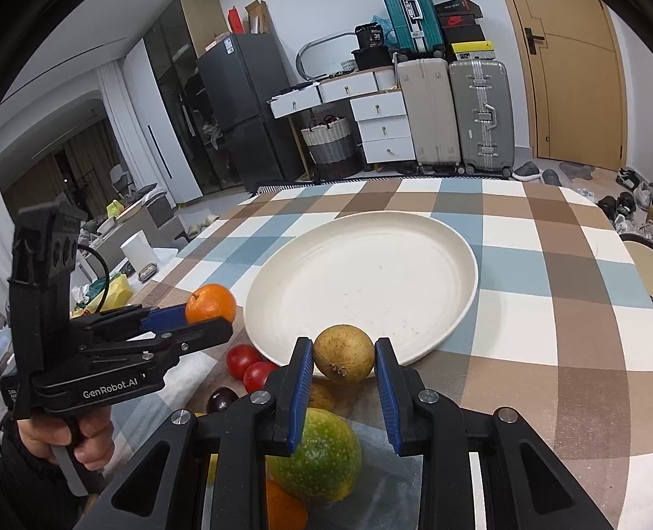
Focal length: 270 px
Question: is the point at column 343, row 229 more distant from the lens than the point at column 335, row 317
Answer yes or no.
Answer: Yes.

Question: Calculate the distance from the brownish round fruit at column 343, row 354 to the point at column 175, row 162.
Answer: Taking depth into account, the brownish round fruit at column 343, row 354 and the point at column 175, row 162 are 342.9 centimeters apart.

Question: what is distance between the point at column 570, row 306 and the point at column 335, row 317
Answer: In the real scene, the point at column 570, row 306 and the point at column 335, row 317 are separated by 19.9 centimeters, point to point.

